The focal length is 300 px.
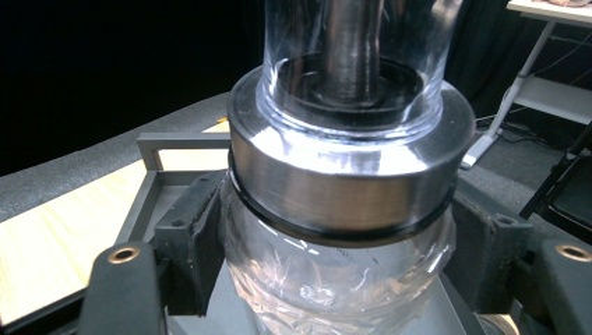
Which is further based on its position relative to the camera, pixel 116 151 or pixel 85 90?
pixel 116 151

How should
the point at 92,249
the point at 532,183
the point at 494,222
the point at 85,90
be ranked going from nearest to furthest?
1. the point at 494,222
2. the point at 92,249
3. the point at 85,90
4. the point at 532,183

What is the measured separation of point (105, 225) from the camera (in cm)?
41.5

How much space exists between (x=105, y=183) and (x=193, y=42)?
1.314 m

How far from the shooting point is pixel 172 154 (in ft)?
1.742

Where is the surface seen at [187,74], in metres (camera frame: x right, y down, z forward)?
(-0.583, -0.501, 1.638)

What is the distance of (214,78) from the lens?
5.788 feet

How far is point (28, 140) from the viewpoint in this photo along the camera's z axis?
1.288 meters

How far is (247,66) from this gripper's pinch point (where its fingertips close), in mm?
1926

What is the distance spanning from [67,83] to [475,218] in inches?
64.02

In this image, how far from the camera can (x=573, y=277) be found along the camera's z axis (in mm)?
54

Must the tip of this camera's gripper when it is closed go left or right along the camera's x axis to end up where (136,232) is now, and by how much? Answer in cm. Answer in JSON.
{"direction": "left", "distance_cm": 13.7}

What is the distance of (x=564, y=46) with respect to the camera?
1470 mm

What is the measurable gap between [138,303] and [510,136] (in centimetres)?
216.8

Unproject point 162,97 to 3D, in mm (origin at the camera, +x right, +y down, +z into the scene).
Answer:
(-702, -371, 1599)

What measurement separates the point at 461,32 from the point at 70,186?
2173 millimetres

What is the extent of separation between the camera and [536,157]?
1.632 metres

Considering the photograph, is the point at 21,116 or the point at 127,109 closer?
the point at 21,116

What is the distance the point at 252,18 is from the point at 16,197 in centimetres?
143.6

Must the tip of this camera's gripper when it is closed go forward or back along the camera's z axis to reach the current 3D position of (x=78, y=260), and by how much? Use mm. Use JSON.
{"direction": "forward", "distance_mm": 259}

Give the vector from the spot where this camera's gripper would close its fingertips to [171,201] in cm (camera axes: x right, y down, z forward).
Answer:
(-12.8, 2.6, 17.7)

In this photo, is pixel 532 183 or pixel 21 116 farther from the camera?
pixel 532 183

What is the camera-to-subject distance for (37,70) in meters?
1.198

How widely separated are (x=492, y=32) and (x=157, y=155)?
6.268 feet

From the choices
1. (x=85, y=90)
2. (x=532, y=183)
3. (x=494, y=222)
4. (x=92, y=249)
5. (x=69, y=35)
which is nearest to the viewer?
(x=494, y=222)

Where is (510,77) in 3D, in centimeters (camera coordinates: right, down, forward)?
(121.4, -50.8, 170.1)

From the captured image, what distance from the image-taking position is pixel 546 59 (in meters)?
1.532
